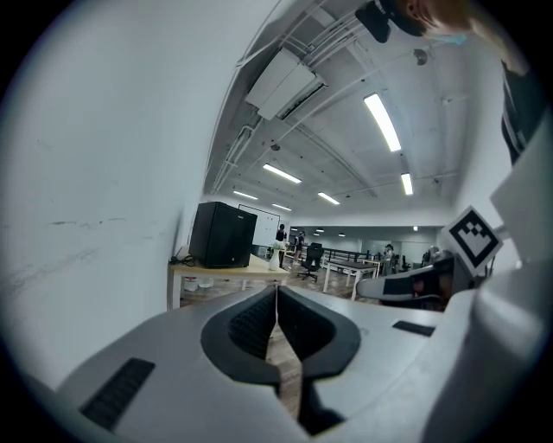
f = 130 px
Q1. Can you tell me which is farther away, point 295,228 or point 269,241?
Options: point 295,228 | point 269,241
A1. point 295,228

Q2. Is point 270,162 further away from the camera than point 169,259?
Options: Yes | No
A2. Yes

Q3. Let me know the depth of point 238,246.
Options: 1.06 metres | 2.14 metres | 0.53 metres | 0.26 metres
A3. 1.06 metres

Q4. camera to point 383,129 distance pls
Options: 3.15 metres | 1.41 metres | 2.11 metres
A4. 1.41 metres

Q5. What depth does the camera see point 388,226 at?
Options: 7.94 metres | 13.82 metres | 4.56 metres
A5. 4.56 metres

